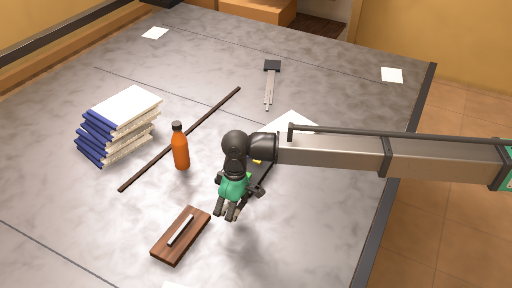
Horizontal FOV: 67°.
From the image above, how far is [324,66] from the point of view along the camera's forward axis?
5.819 feet

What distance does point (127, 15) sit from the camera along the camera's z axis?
3593 millimetres

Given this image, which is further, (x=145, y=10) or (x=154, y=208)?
(x=145, y=10)

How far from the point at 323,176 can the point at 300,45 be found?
0.89 metres

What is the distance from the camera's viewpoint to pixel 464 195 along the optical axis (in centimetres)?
215.9

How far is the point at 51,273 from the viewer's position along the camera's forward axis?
98.4 cm

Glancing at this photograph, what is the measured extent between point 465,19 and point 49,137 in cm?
274.3

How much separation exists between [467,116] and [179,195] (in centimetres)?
232.2

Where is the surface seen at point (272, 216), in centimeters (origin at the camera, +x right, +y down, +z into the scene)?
(4.9, 21.3, 113.3)

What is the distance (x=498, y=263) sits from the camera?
1844 mm

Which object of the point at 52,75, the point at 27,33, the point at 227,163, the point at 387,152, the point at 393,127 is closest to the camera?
the point at 387,152

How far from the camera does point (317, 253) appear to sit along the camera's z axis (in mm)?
1043

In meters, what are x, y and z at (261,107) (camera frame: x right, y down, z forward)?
(0.022, -0.145, 1.529)

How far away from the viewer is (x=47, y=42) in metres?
1.87

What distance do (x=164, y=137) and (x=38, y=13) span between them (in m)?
2.22

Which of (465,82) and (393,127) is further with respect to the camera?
(465,82)

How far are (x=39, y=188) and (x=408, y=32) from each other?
274.6 cm

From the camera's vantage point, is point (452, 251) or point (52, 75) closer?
point (52, 75)

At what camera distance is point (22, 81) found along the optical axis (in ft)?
9.56

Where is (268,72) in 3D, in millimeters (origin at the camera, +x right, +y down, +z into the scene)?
(55, -317, 1706)

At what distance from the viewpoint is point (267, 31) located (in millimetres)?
2027

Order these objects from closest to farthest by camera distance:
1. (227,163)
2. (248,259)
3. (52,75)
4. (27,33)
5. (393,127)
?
1. (227,163)
2. (248,259)
3. (393,127)
4. (52,75)
5. (27,33)

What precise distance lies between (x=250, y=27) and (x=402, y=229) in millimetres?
1322
